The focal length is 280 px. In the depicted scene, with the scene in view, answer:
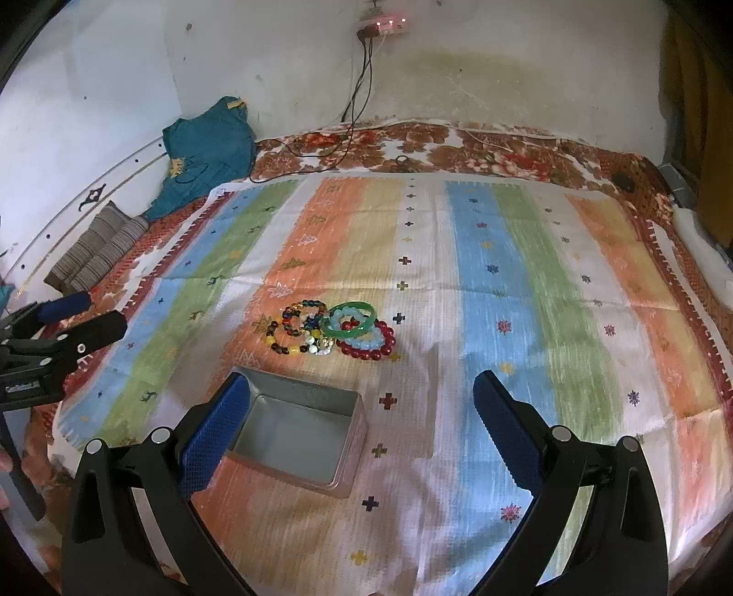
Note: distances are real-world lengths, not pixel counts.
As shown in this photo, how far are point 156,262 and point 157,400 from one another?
43.2 cm

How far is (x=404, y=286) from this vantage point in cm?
40.8

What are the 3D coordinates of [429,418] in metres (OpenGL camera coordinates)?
(0.066, -0.124, -0.271)

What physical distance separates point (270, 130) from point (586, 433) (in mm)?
1319

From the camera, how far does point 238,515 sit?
0.668 ft

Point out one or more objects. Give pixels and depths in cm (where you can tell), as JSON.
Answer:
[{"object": "light blue bead bracelet", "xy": [361, 342]}, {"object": "green bangle", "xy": [350, 318]}, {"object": "open grey tin box", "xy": [298, 440], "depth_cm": 26.9}, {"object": "many-coloured bead bracelet", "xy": [304, 316]}]

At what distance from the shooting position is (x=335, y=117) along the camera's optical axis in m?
0.898

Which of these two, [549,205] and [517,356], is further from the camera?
[549,205]

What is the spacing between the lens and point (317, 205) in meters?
0.612

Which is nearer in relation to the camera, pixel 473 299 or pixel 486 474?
pixel 486 474

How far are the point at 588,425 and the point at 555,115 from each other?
1003mm

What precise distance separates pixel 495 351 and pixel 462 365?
50 millimetres

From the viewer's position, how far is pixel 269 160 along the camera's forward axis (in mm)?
858

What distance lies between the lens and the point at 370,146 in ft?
2.701

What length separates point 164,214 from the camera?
743 millimetres

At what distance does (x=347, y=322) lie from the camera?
0.376 meters

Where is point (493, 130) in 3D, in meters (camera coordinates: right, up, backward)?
(0.435, 0.580, -0.764)
